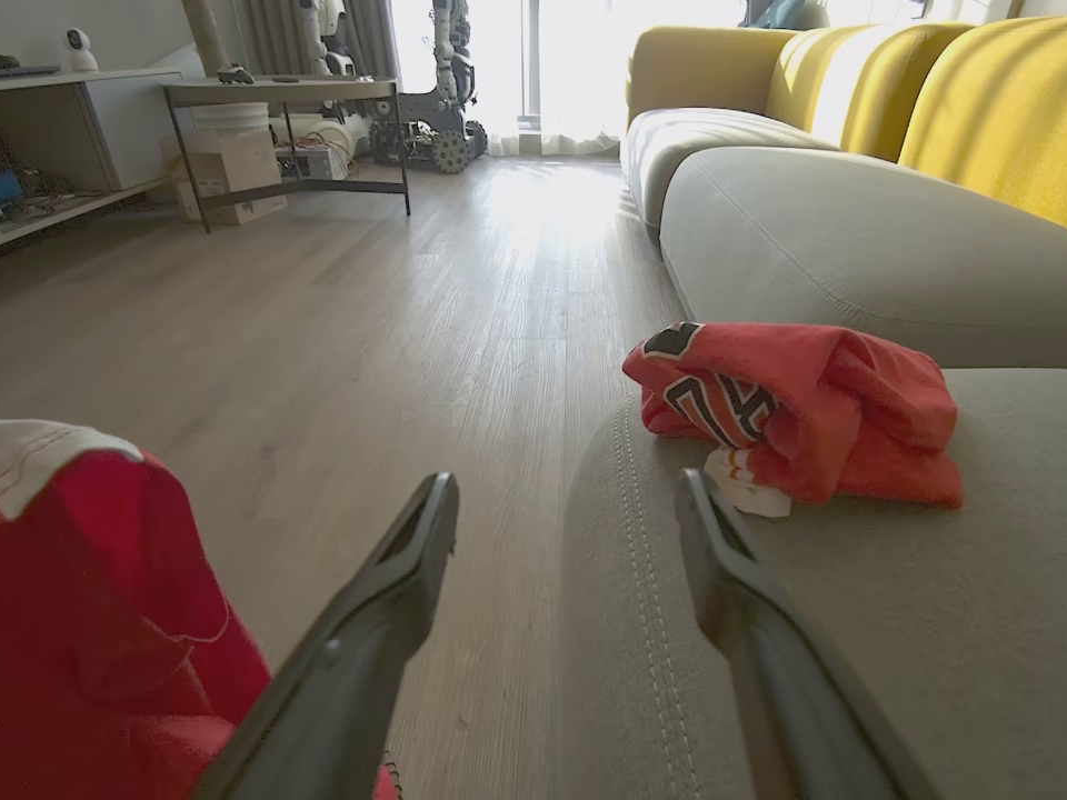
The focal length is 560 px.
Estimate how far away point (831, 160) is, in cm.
116.4
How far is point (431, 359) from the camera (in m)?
1.206
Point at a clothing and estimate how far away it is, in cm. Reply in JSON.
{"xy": [813, 396], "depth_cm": 24.0}
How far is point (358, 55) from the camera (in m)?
3.168
